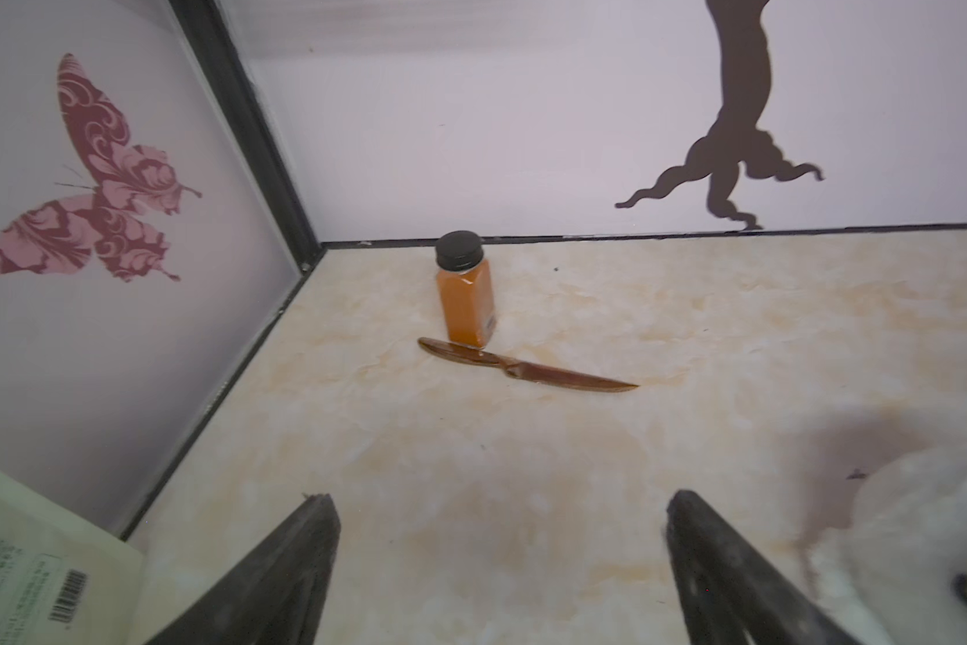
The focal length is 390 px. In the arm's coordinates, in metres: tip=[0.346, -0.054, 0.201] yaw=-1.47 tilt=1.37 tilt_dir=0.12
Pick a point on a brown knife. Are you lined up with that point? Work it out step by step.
Brown knife: pixel (526, 373)
Spot straight below the gripper: below the picture
Error right in the picture: about 0.013 m
Error up in the picture: about 0.203 m
Picture right, in the arm's axes = (cos(yaw), sin(yaw)) = (cos(-1.47), sin(-1.47)) = (0.101, -0.995)
Picture up, in the arm's axes = (-sin(yaw), cos(yaw)) = (0.995, 0.101)
Move = error right * picture right + error up * picture up = 0.013 * (0.101, -0.995) + 0.203 * (0.995, 0.101) = (0.203, 0.008) m
Goal = tip + move = (0.346, -0.054) + (0.203, 0.008) = (0.549, -0.046) m
Distance to move = sqrt(0.203^2 + 0.008^2) = 0.203 m
Lined up (within 0.02 m)? 0.203 >= 0.02, so no
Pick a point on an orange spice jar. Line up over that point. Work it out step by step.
Orange spice jar: pixel (465, 296)
Spot straight below the gripper: below the picture
Error right in the picture: about -0.037 m
Error up in the picture: about 0.235 m
Picture right, in the arm's axes = (cos(yaw), sin(yaw)) = (cos(-1.47), sin(-1.47)) = (0.101, -0.995)
Picture up, in the arm's axes = (-sin(yaw), cos(yaw)) = (0.995, 0.101)
Move = error right * picture right + error up * picture up = -0.037 * (0.101, -0.995) + 0.235 * (0.995, 0.101) = (0.230, 0.061) m
Goal = tip + move = (0.346, -0.054) + (0.230, 0.061) = (0.576, 0.007) m
Distance to move = sqrt(0.230^2 + 0.061^2) = 0.238 m
Lined up before the move (within 0.02 m)? 0.238 >= 0.02, so no
